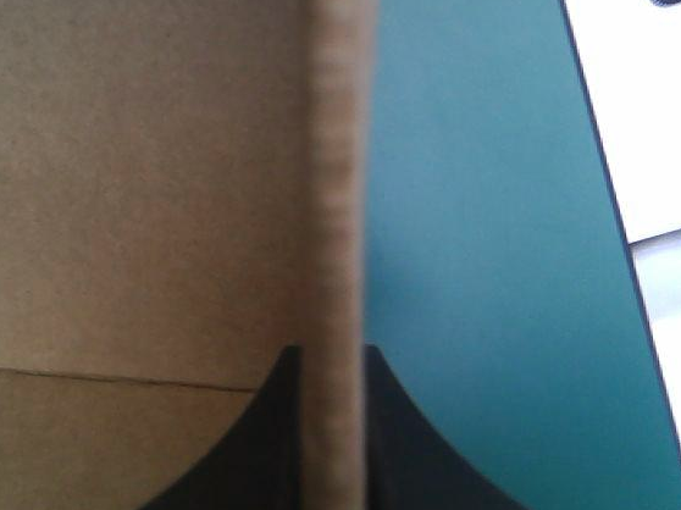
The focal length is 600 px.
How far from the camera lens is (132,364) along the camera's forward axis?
185 millimetres

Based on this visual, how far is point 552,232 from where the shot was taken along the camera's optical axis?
216 mm

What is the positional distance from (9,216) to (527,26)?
7.08 inches

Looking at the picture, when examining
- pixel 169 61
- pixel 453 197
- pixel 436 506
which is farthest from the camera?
pixel 453 197

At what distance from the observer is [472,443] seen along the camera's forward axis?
0.712ft

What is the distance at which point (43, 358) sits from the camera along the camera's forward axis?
0.185 m

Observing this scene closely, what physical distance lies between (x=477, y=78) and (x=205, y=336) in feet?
0.413

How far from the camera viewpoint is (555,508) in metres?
0.222

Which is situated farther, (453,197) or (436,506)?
(453,197)

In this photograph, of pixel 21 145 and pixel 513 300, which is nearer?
pixel 21 145

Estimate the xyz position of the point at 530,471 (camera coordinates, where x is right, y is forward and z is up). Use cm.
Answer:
(6.7, 22.0, -7.6)

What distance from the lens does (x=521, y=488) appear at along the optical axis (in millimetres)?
220

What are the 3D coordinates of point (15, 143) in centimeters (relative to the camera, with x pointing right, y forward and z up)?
(-9.5, 17.4, 3.3)

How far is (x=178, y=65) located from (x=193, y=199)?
39mm

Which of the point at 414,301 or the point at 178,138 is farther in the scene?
the point at 414,301

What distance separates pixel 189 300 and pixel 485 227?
0.337 ft

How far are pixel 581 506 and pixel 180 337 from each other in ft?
0.505

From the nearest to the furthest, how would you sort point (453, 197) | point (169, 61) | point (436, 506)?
point (436, 506)
point (169, 61)
point (453, 197)

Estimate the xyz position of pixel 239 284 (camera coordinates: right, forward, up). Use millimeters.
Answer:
(-31, 183, -9)

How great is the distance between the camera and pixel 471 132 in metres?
0.209

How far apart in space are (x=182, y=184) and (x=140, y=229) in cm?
1.9

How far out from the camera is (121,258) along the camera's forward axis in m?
0.181

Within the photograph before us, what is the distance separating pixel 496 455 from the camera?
21.8 centimetres
